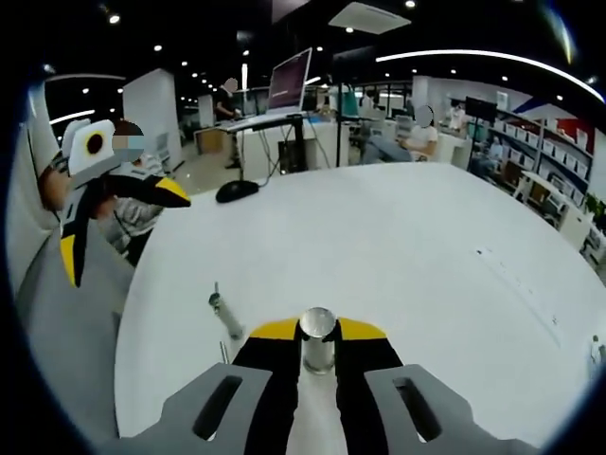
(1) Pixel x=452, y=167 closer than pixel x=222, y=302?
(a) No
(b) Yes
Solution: a
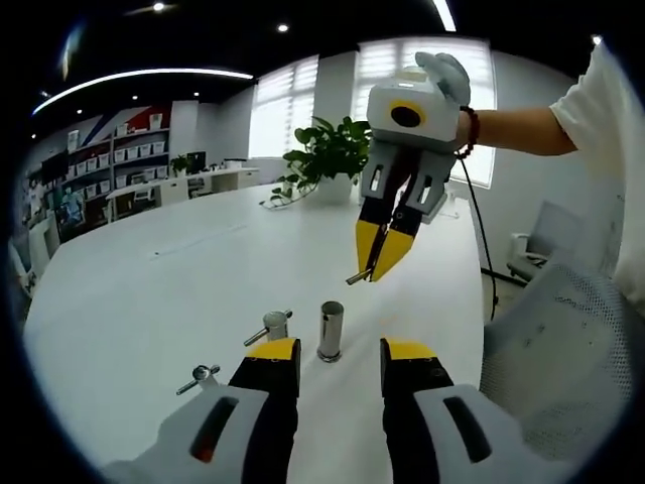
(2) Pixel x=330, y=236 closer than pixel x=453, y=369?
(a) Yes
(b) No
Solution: b
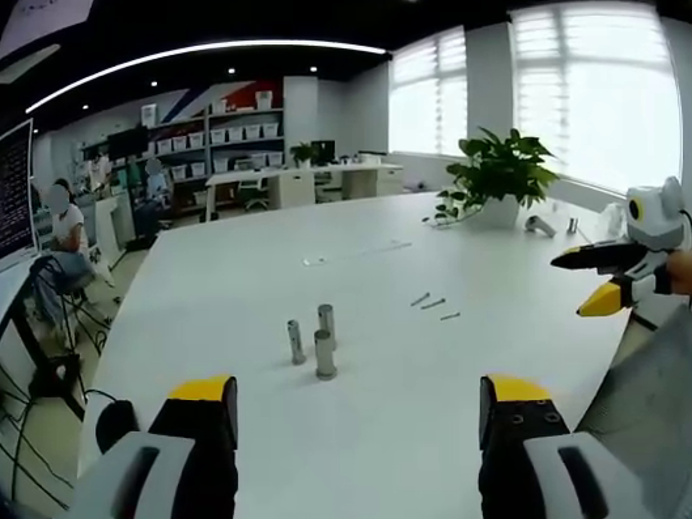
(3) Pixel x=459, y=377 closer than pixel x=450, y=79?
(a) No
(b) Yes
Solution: b
